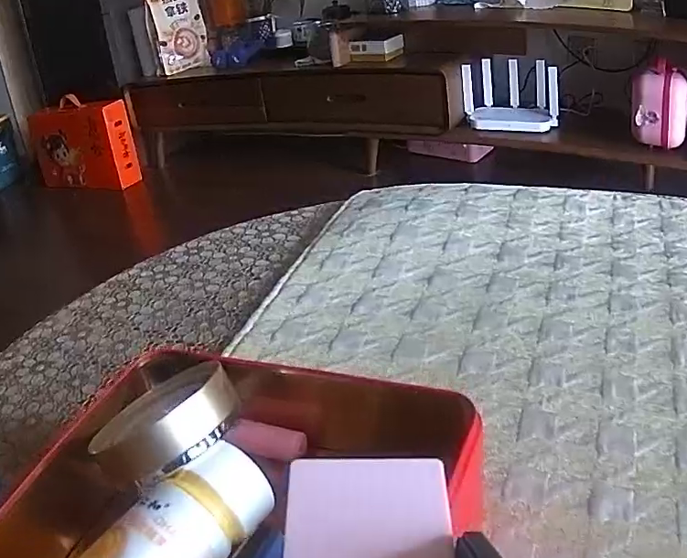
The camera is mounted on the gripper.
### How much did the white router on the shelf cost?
Can't tell from the photo.

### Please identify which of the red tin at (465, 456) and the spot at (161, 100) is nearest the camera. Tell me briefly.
The red tin at (465, 456) is closest.

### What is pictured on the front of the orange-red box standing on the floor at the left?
It has a cartoon character printed on it.

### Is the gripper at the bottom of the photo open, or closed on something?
It looks closed on a pale pink rectangular object.

